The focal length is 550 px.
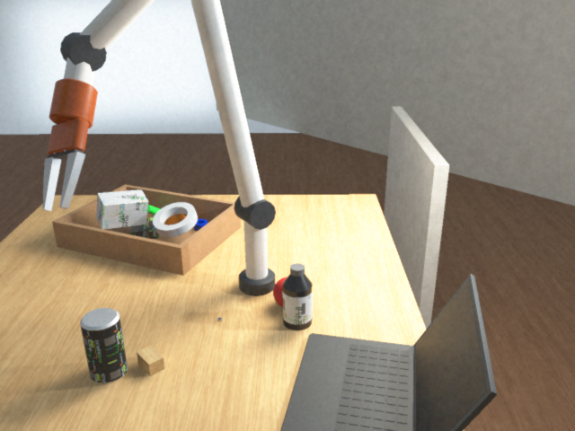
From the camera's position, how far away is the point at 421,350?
99.8 cm

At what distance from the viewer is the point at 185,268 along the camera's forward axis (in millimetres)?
1333

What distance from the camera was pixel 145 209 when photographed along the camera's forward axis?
149.8 centimetres

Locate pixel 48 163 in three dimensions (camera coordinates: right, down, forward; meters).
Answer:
(-0.430, -0.093, 0.985)

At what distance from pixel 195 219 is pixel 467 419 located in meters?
0.916

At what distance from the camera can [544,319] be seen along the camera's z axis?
2.562 metres

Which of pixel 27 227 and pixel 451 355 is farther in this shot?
pixel 27 227

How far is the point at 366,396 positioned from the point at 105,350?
454 millimetres

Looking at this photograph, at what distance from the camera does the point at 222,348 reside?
1068 mm

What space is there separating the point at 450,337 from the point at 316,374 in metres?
0.244

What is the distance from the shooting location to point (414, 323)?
1.140m

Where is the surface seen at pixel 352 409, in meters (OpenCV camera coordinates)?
(0.107, 0.318, 0.900)

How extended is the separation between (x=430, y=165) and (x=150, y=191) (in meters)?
0.962

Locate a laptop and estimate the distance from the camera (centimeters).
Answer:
(398,377), 97.1 centimeters

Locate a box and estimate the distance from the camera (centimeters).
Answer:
[121,209], 146.0 centimeters

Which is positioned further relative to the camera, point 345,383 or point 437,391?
point 345,383

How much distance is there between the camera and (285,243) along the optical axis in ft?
4.863

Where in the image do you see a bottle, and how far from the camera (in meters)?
(297,299), 1.090 meters

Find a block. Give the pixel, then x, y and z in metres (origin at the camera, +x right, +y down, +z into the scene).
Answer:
(150, 360), at (-0.249, 0.264, 0.996)

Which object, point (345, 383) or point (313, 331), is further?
point (313, 331)

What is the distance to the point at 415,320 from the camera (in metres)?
1.152
